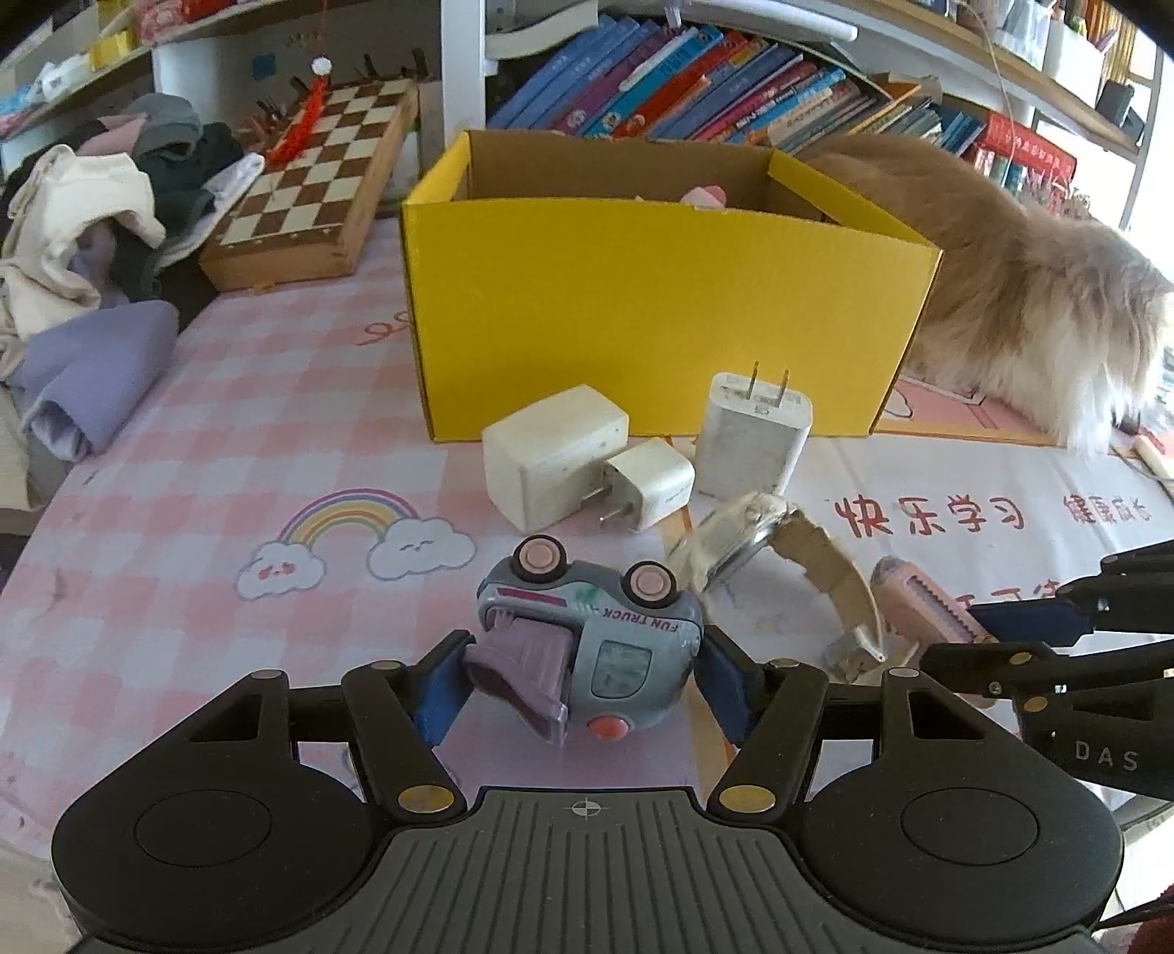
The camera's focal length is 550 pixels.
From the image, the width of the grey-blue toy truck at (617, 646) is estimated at 5.3cm.
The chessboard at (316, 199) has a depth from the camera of 36.9cm.
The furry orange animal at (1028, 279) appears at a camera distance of 28.5cm.
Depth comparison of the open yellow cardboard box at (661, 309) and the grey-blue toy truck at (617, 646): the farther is the open yellow cardboard box.
